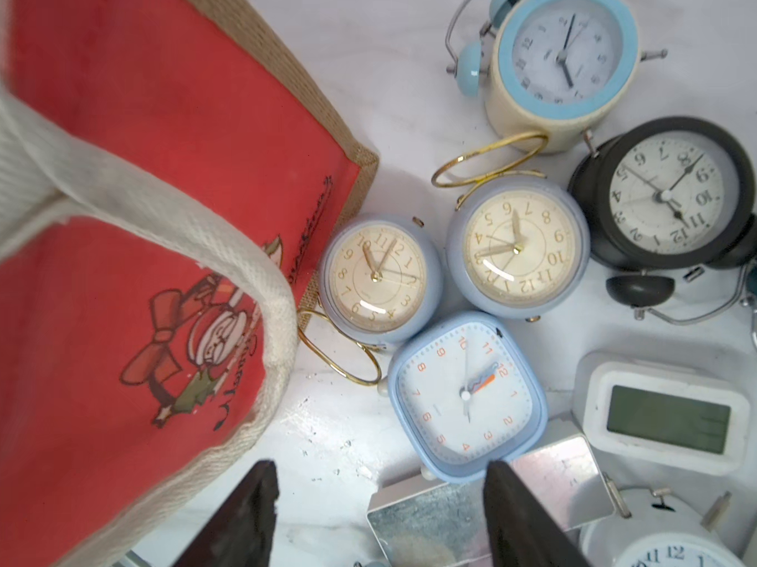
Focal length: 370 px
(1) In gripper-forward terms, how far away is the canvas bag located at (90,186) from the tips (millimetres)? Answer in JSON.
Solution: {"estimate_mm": 27}
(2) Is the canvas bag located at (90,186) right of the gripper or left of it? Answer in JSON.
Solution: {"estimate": "left"}
